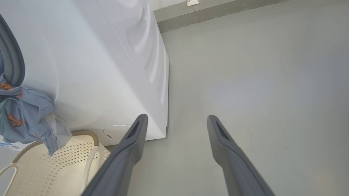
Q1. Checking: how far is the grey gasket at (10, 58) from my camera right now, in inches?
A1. Maybe 9.2 in.

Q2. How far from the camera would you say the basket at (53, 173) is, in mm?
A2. That's 446 mm.

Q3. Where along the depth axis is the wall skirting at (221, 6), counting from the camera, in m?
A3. 0.738 m.

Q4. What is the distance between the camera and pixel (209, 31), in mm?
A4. Close to 727 mm.

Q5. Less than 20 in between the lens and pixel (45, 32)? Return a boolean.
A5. true

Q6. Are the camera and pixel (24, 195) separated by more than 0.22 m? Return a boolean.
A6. true

